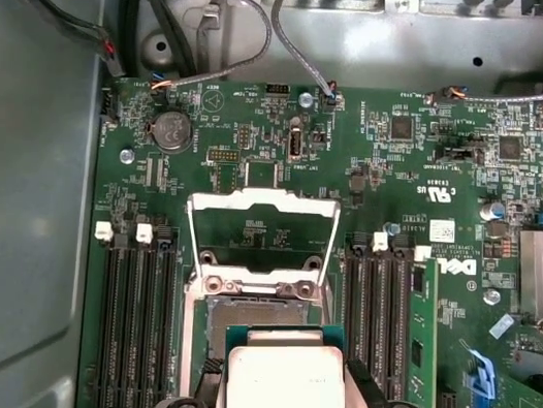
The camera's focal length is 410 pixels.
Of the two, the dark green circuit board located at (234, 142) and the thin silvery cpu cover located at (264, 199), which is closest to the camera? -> thin silvery cpu cover
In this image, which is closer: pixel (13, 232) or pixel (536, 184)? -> pixel (13, 232)
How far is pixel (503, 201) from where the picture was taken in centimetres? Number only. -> 22.0
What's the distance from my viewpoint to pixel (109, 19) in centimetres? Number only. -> 22.5
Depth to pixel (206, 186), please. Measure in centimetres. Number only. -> 21.7
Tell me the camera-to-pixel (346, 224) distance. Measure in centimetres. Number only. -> 21.7
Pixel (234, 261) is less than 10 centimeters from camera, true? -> no
